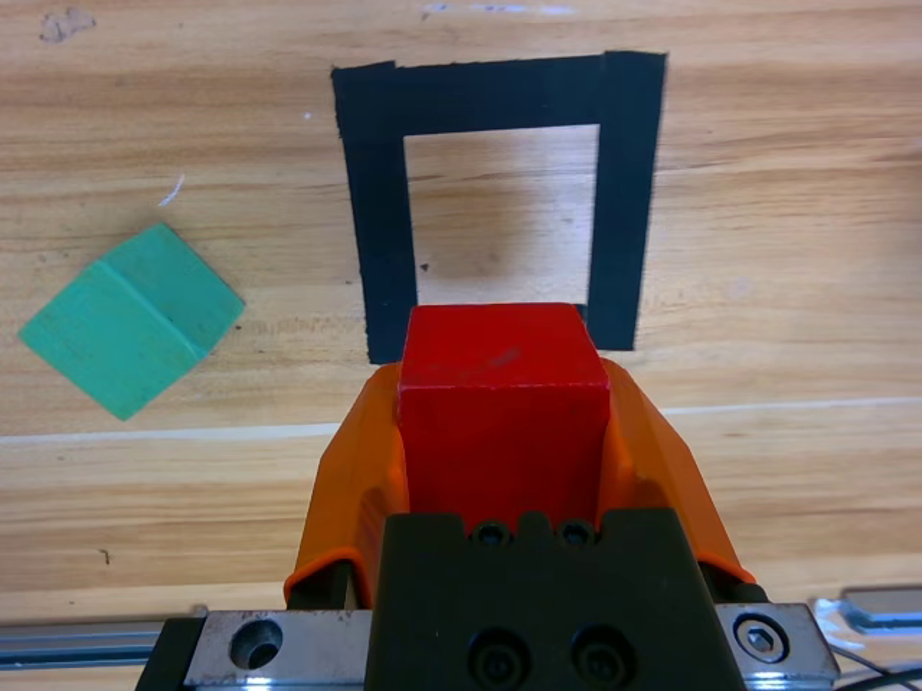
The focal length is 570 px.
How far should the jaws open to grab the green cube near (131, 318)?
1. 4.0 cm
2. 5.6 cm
2
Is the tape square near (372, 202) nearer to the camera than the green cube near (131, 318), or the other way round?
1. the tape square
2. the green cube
2
